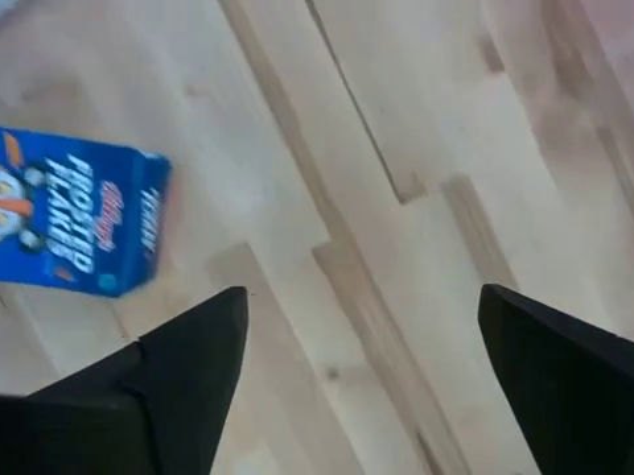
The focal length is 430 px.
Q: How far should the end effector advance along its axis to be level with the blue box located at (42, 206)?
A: 97 millimeters.
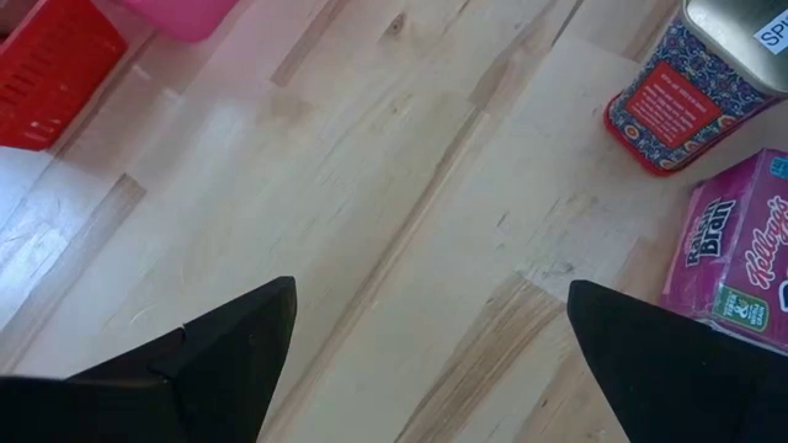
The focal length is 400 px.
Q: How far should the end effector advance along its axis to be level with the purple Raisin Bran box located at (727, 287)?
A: 33 millimeters.
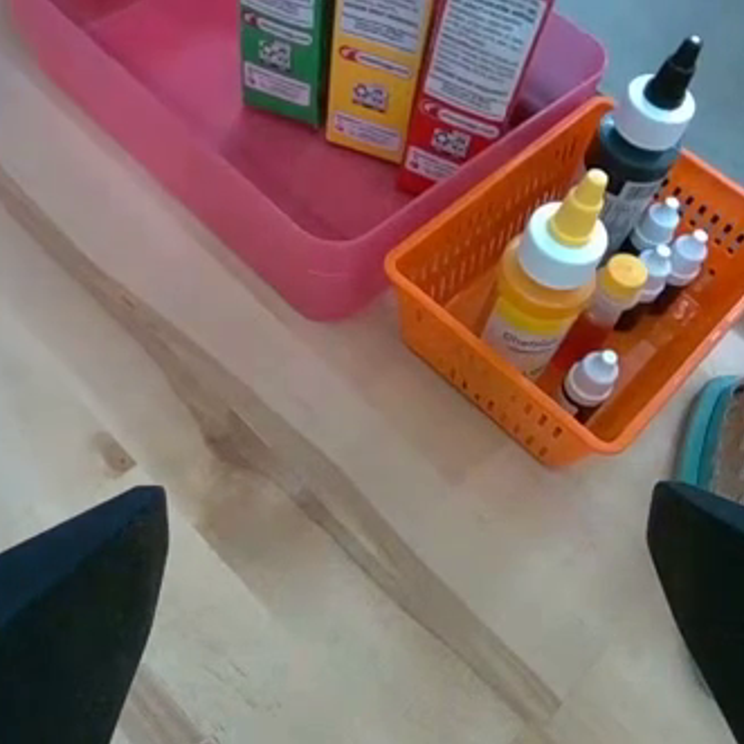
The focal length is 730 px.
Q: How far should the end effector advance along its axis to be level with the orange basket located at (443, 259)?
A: 214 millimeters.
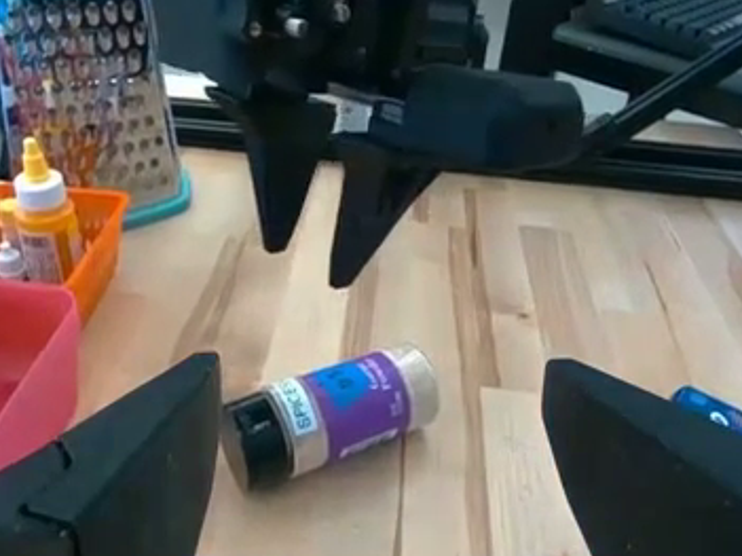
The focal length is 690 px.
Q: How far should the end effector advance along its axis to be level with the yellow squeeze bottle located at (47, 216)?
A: 291 millimeters.
